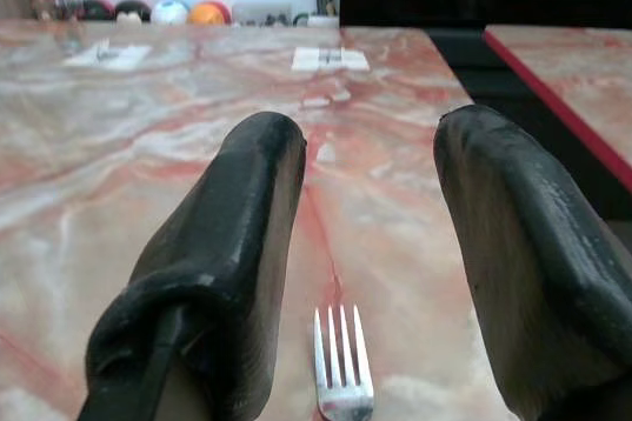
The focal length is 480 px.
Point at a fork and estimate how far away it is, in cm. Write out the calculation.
Pixel: (345, 402)
Opposite edges: (315, 377), (369, 373)
Apparent size = √((369 - 315)² + (377 - 373)²) = 54 px
True size ≈ 2.4 cm
Depth = focal length × true size / apparent size = 480 × 2.4 / 54 = 21.3 cm
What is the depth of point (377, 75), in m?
0.593
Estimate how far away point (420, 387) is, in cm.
20.6
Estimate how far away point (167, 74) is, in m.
0.573
